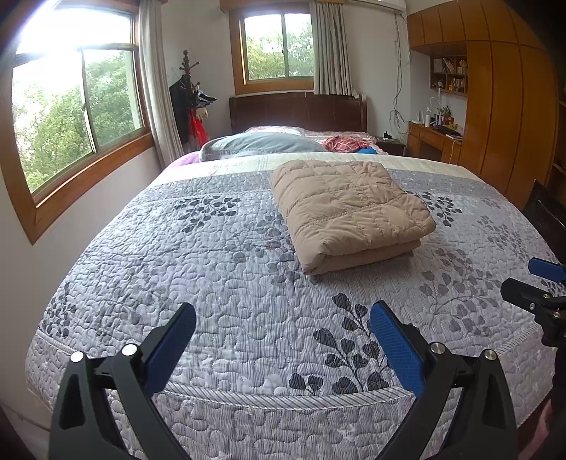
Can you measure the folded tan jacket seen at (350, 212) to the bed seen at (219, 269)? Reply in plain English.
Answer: distance from the folded tan jacket seen at (350, 212) to the bed seen at (219, 269) is roughly 8.9 inches
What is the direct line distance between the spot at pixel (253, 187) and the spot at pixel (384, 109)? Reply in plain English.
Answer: The 3D distance between the spot at pixel (253, 187) and the spot at pixel (384, 109) comes to 113.3 inches.
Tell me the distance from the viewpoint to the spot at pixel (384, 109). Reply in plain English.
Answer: The image puts the spot at pixel (384, 109) at a depth of 93.4 inches.
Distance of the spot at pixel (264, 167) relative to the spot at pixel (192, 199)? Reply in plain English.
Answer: The distance separating the spot at pixel (192, 199) and the spot at pixel (264, 167) is roughly 10.9 inches.
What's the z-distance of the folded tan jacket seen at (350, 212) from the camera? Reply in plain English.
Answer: Measured from the camera, the folded tan jacket seen at (350, 212) is 12.3 inches away.
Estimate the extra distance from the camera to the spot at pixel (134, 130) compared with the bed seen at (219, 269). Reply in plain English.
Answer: Measured from the camera, the spot at pixel (134, 130) sits behind the bed seen at (219, 269) by 44.1 inches.
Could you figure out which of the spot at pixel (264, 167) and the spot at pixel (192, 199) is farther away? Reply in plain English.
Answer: For the spot at pixel (264, 167) versus the spot at pixel (192, 199), the deeper object is the spot at pixel (264, 167).
